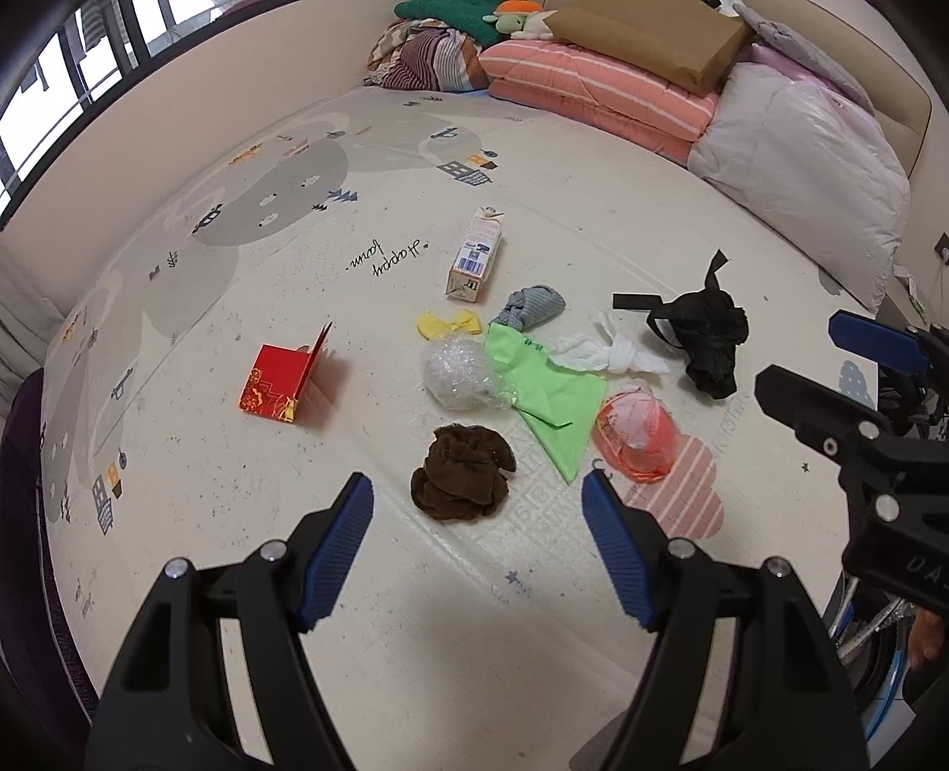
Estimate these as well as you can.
(1) Imagine arms parked at each side of the frame. Which arm, left or right, would need to stretch less to reach the red box near [282, 379]?
Solution: left
(2) Someone says the yellow bow is nearer to the camera than the brown sock wad. Are they right?
Solution: no
(3) If I pad the canvas so the red box near [282, 379] ends up centred, which side needs no padding, left or right?
Solution: right
(4) Is a small leftward camera yaw a good way to centre the orange plastic bag near [638, 436]?
Solution: no
